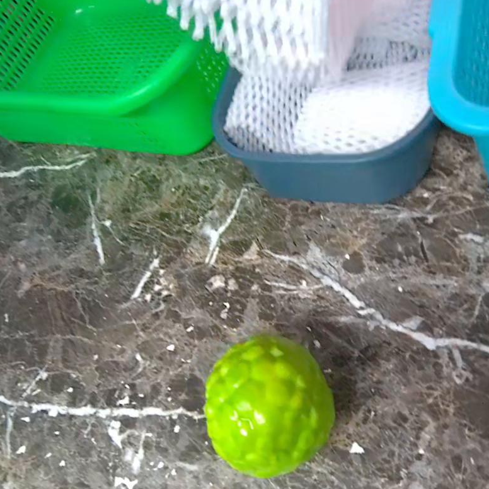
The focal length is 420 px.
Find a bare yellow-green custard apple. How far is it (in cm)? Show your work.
Position in the image: (270, 405)
Endpoints: (208, 431), (326, 381)
Size in pixels = √((326 − 208)² + (431 − 381)²) = 128 px
Physical size ≈ 6.9 cm
Depth = focal length × physical size / size in pixels = 420 × 6.9 / 128 = 22.6 cm
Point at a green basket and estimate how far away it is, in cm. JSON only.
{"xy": [60, 63], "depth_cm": 52.1}
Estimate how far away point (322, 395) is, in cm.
23.6
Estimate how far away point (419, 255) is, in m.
0.29
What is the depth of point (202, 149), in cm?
39.7
